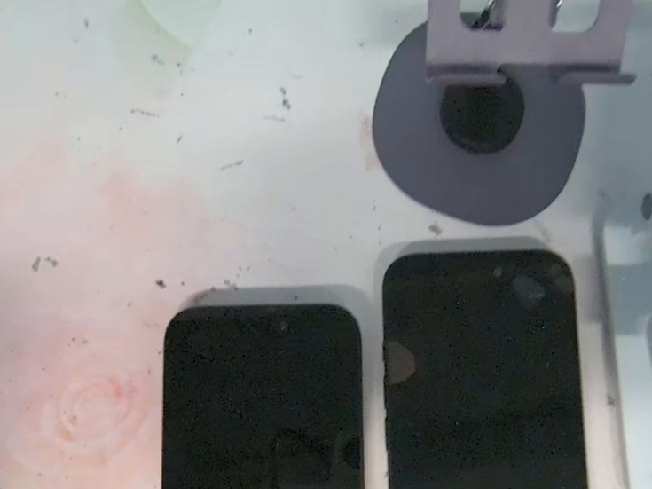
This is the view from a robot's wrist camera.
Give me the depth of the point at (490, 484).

203 mm

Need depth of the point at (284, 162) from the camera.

252 mm

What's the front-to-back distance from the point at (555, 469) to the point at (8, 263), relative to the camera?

38 mm

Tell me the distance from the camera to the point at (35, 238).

244 mm

